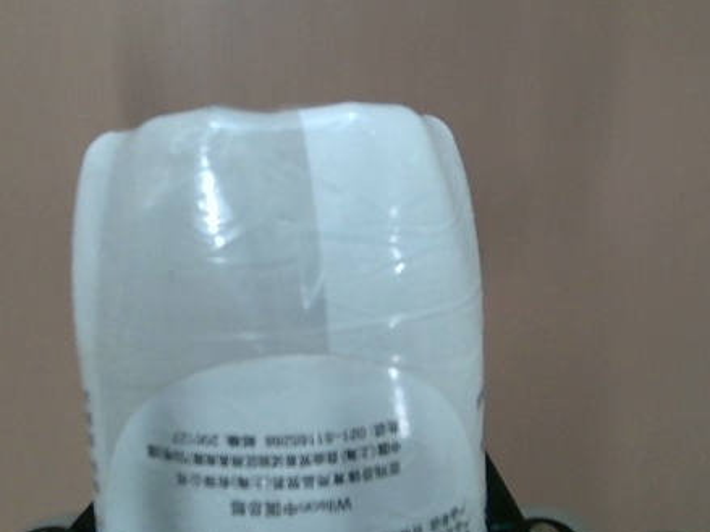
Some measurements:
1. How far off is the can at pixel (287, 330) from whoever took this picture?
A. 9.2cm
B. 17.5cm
A.
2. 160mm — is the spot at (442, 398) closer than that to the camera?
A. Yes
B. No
A.
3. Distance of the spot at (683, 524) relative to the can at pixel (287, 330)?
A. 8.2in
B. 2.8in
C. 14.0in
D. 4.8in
A.
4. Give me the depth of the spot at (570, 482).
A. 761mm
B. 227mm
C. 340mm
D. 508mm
B.
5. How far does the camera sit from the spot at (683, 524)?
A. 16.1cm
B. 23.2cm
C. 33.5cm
B.
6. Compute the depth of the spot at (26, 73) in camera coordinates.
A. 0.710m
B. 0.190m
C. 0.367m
B.
